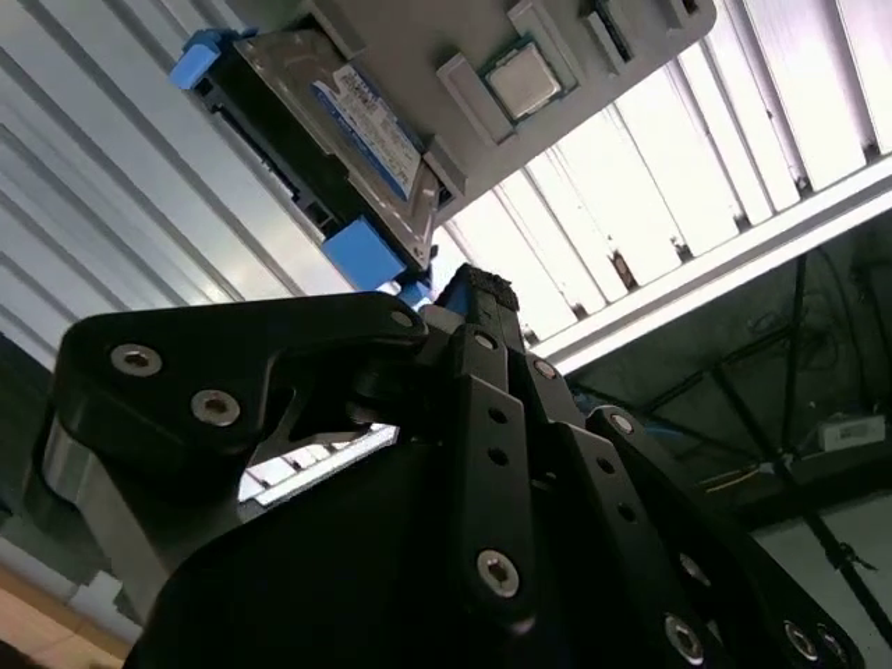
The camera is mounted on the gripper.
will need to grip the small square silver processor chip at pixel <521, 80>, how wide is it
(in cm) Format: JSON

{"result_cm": 3.0}

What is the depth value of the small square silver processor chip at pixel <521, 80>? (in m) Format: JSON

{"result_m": 0.304}

